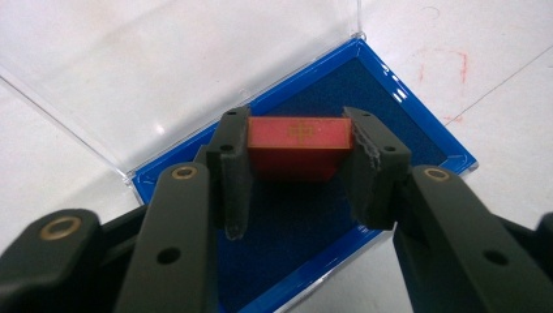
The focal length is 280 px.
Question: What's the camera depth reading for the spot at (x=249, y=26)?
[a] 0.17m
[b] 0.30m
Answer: [a] 0.17m

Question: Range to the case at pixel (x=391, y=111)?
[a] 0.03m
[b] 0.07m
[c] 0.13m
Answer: [c] 0.13m

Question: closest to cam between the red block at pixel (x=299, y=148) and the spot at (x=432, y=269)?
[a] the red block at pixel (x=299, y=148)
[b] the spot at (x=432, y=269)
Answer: [b] the spot at (x=432, y=269)

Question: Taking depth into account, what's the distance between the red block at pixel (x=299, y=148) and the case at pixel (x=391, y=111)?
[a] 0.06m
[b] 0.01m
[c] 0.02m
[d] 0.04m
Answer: [a] 0.06m

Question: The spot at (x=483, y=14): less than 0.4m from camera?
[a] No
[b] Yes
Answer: [b] Yes

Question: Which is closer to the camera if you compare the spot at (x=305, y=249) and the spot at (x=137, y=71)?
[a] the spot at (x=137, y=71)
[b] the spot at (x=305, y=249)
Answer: [b] the spot at (x=305, y=249)

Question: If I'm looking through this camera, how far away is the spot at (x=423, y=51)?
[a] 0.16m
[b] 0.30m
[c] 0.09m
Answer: [a] 0.16m

